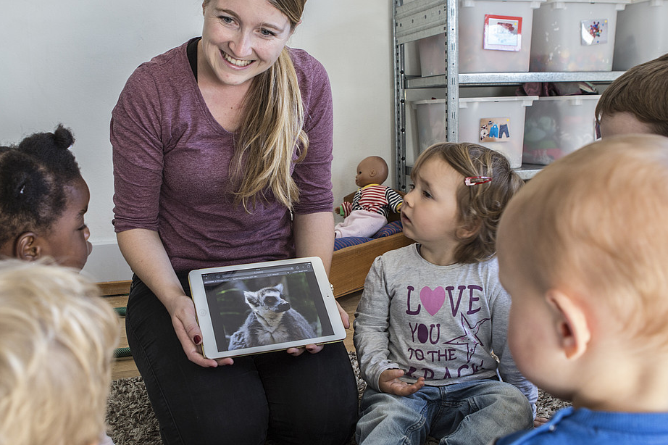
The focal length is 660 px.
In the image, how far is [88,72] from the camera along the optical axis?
215 cm

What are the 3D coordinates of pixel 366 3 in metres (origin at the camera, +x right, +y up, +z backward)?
(0.12, 0.80, -2.40)

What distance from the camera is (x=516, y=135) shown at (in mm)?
2316

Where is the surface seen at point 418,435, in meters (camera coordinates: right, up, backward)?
(0.14, -0.36, -1.12)

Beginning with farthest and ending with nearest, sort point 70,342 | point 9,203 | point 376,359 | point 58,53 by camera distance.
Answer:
point 58,53
point 376,359
point 9,203
point 70,342

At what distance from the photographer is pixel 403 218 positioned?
126cm

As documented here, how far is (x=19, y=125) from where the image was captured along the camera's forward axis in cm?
212

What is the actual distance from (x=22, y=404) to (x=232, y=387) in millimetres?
722

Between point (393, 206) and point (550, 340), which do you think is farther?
point (393, 206)

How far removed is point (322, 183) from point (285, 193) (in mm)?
114

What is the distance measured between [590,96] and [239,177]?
1.57 metres

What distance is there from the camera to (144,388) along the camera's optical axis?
1474 mm

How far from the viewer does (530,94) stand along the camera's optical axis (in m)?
2.47

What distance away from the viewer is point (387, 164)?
2.53m

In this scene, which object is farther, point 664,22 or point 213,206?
point 664,22

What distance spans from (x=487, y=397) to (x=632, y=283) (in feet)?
2.30

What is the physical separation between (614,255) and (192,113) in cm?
93

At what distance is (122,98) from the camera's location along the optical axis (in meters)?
1.24

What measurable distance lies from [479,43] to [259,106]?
115 centimetres

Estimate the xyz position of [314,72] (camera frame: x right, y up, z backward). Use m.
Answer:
(-0.04, 0.31, -1.36)

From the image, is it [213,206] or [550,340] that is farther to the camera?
[213,206]

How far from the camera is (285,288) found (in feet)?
3.94

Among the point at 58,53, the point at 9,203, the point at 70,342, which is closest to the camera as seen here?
the point at 70,342
